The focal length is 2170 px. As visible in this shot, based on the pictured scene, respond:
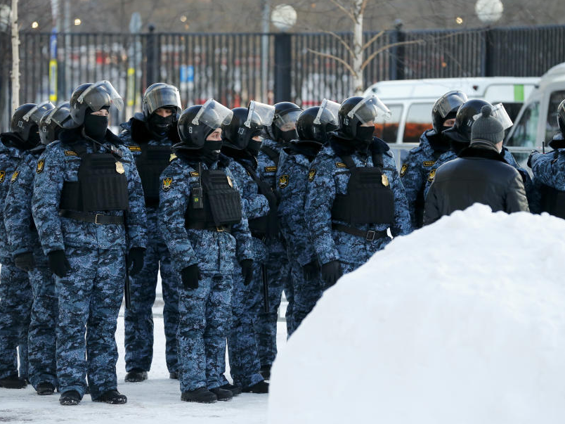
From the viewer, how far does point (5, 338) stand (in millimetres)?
15749

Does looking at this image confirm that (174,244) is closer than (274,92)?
Yes

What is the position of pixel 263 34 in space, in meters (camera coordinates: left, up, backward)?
(0.33, 3.14, -38.26)

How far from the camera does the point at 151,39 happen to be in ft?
130

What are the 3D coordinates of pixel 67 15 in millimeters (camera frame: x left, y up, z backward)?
(6405, 5870, -64752)

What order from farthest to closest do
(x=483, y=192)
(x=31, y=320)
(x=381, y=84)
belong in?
(x=381, y=84) > (x=31, y=320) > (x=483, y=192)

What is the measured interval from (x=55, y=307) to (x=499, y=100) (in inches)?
838

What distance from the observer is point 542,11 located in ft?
173

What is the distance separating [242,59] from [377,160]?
2537 centimetres

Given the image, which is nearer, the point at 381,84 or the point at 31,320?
the point at 31,320

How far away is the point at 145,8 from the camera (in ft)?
246

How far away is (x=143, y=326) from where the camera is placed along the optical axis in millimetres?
16210

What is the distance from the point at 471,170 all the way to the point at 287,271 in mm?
4457

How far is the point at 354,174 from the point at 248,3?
119 ft

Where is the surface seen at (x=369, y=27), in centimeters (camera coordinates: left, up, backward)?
(-199, 420, -4921)

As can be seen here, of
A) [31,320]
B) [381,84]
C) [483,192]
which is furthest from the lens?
[381,84]

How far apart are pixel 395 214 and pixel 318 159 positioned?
2.22 feet

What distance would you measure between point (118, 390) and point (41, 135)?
1.92 m

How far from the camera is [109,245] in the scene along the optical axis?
1416cm

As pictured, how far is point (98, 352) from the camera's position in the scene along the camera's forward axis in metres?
14.2

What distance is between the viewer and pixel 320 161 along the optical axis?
15.5 metres

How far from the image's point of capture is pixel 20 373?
52.3 feet
